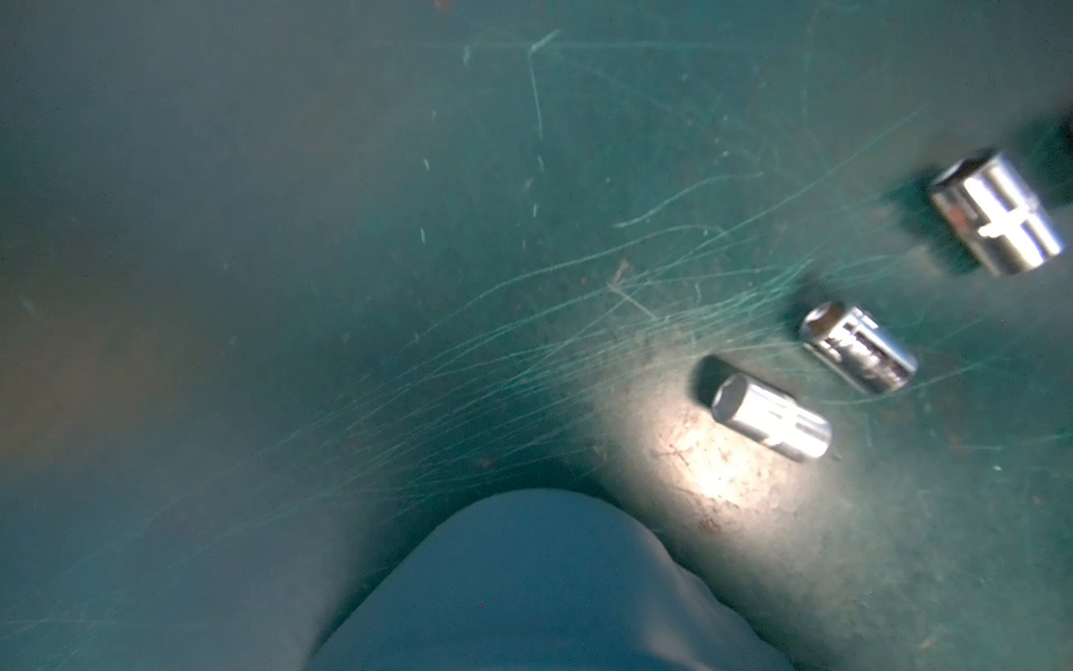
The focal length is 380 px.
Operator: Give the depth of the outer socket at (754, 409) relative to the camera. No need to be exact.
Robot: 0.09 m
